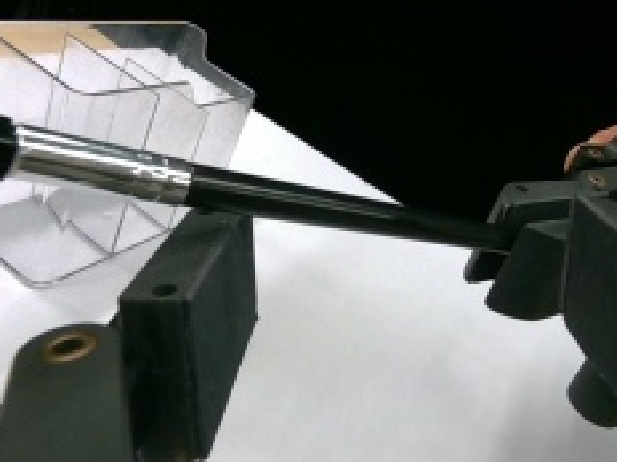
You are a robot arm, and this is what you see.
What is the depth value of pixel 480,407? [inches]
Approximately 12.6 inches

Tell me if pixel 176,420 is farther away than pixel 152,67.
No

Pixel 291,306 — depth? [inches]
Approximately 13.0 inches

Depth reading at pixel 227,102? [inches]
Approximately 11.9 inches

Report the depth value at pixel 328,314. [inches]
Approximately 13.3 inches

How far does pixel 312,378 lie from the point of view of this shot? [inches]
Approximately 11.5 inches

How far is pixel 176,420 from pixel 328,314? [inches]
Approximately 10.3 inches

